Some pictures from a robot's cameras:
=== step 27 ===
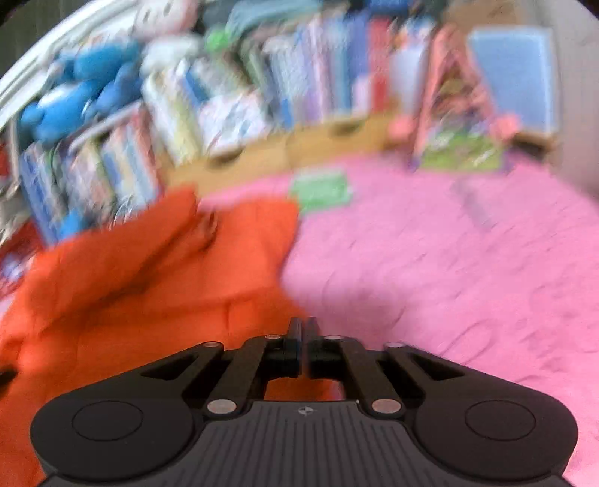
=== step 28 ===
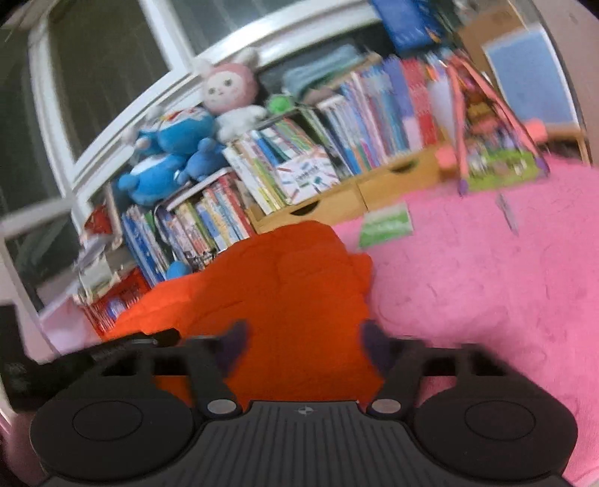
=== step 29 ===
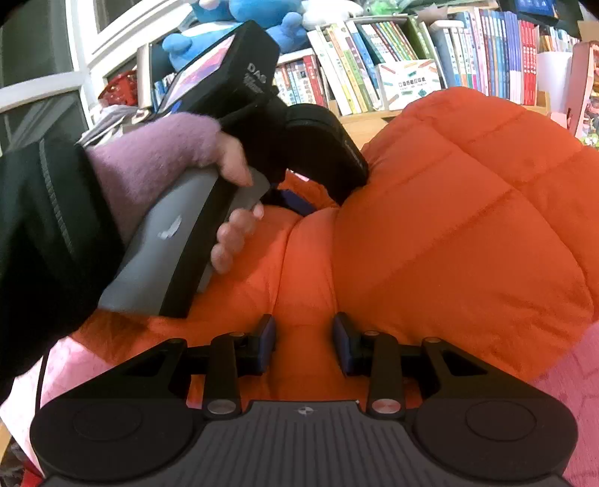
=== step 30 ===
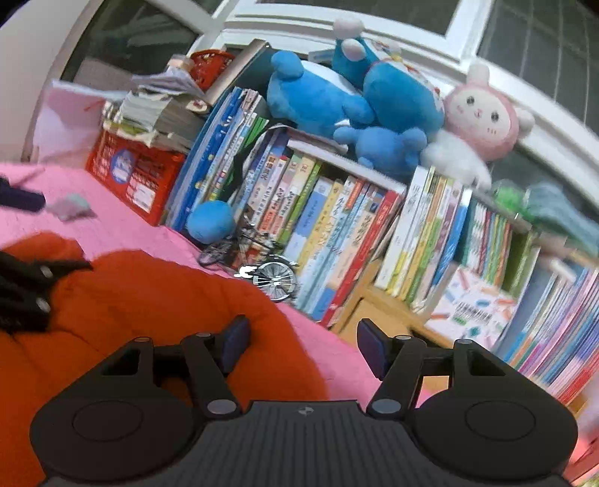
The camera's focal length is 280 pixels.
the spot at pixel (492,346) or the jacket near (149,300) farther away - the spot at pixel (492,346)
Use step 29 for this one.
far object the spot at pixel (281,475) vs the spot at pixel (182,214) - the spot at pixel (182,214)
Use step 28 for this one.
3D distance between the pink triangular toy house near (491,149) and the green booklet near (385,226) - 23.3 centimeters
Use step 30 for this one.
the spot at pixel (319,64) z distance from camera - 46.7 centimeters
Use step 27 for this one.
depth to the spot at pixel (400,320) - 18.5 centimeters
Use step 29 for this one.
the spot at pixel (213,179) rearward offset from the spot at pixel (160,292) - 2.3 centimeters
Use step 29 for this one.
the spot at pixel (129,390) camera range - 5.5 centimeters
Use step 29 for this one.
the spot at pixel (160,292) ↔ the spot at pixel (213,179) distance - 5.7 centimeters
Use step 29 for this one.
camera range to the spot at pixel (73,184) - 7.4 centimeters
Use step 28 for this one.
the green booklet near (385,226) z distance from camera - 46.2 centimeters
